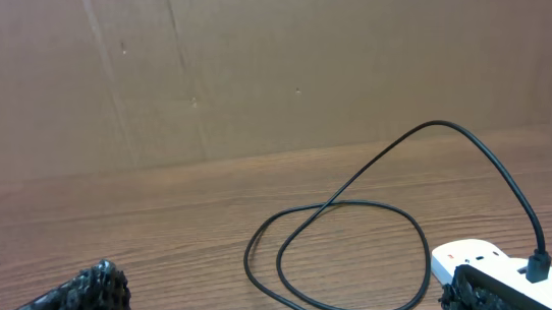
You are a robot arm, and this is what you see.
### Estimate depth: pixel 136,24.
Approximately 572 millimeters.

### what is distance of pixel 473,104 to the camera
Approximately 590 millimeters.

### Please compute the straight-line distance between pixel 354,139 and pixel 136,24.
Approximately 436 millimeters.

